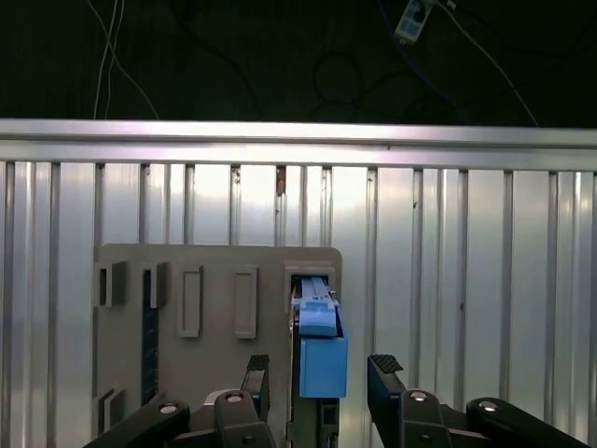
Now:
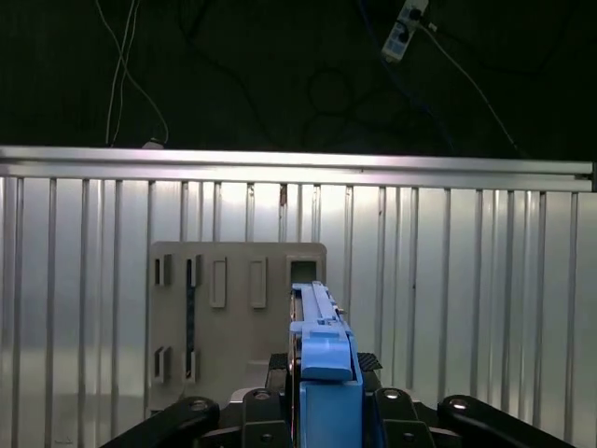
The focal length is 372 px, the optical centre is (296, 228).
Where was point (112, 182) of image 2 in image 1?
[46, 165]
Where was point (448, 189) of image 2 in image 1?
[509, 171]
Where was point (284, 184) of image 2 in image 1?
[282, 166]
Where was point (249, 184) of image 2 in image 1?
[234, 166]
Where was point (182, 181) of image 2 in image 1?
[141, 163]
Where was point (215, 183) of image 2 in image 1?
[187, 165]
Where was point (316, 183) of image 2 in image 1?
[326, 164]
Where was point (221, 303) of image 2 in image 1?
[194, 332]
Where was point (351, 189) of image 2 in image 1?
[374, 173]
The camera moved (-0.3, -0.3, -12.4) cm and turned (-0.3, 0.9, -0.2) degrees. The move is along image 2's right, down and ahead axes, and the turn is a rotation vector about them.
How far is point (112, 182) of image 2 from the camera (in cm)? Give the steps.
In image 1: (46, 165)
Lens distortion: small
Without the rotation = (46, 165) rotated by (0.3, -0.9, 0.2) degrees = (37, 161)
Disparity in x = 37 - 112 = -75 px
Pixels from centre = 37 - 296 = -259 px
Depth = (focal length · move right - pixels from centre · move ahead) / disparity = (372 · (-0.3) - (-259) · (-12.4)) / (-75) = (-111.6 - 3211.6) / (-75) = -3323.2 / (-75) = 44.3 cm
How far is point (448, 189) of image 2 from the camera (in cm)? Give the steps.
In image 1: (509, 171)
Lens distortion: small
Without the rotation = (509, 171) rotated by (0.3, -0.9, 0.2) degrees = (502, 170)
Disparity in x = 502 - 448 = 54 px
Pixels from centre = 502 - 296 = 206 px
Depth = (focal length · move right - pixels from centre · move ahead) / disparity = (372 · (-0.3) - 206 · (-12.4)) / 54 = (-111.6 - (-2554.4)) / 54 = 2442.8 / 54 = 45.2 cm
